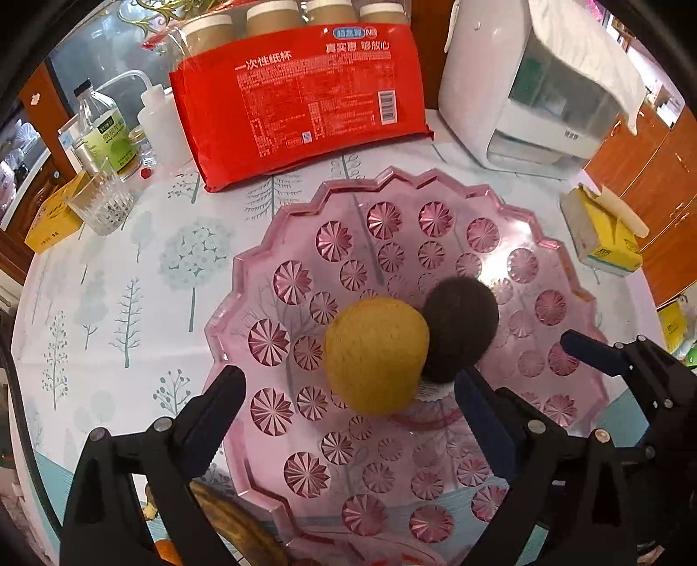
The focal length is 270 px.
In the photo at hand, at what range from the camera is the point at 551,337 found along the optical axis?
16.9cm

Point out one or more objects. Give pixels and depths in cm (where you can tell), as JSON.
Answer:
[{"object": "yellow tissue box", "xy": [606, 235]}, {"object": "red paper-cup pack", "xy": [301, 100], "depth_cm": 21.2}, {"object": "pink cut-glass fruit plate", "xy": [566, 279]}, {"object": "white appliance", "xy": [536, 87]}, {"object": "glass", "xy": [103, 205]}, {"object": "yellow round fruit", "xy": [377, 354], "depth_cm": 13.0}]

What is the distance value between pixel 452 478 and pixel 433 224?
194 mm

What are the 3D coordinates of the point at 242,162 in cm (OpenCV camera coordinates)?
(-10.7, -13.7, 23.6)

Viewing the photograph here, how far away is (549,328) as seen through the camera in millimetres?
172

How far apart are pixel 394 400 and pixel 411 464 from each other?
6.2 cm

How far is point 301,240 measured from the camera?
7.09 inches

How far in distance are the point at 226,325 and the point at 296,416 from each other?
0.069 meters

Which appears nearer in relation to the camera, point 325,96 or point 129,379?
point 129,379

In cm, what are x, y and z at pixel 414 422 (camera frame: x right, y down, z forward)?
(5.0, 9.5, 17.8)

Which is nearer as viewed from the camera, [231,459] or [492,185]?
[231,459]

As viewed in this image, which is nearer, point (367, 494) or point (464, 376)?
point (464, 376)

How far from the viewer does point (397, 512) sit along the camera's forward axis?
11.8 cm

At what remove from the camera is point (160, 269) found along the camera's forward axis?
8.99 inches

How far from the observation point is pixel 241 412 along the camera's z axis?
0.127 metres

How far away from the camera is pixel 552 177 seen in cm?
30.8

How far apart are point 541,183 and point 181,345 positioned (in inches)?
19.68

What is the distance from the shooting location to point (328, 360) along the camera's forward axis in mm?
140
